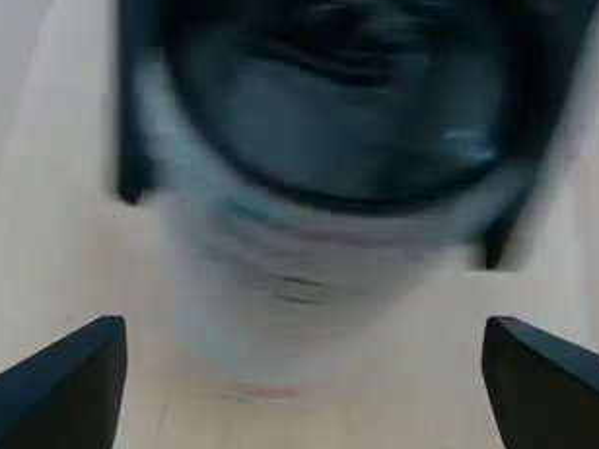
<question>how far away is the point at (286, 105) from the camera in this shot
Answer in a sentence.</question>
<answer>From where the picture was taken, the point at (286, 105) is about 0.093m away.</answer>
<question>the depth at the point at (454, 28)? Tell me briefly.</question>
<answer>The point at (454, 28) appears at a camera distance of 0.102m.</answer>
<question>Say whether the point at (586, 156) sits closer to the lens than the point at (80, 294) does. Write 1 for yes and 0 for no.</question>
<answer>0</answer>
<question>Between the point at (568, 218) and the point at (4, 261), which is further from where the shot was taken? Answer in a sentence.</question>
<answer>In terms of distance to the camera, between the point at (4, 261) and the point at (568, 218) the larger belongs to the point at (568, 218).</answer>
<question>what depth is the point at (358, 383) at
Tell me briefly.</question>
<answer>The camera is separated from the point at (358, 383) by 0.228m.</answer>
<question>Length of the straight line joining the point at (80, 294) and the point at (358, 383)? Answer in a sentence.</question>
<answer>The straight-line distance between the point at (80, 294) and the point at (358, 383) is 0.104m.</answer>
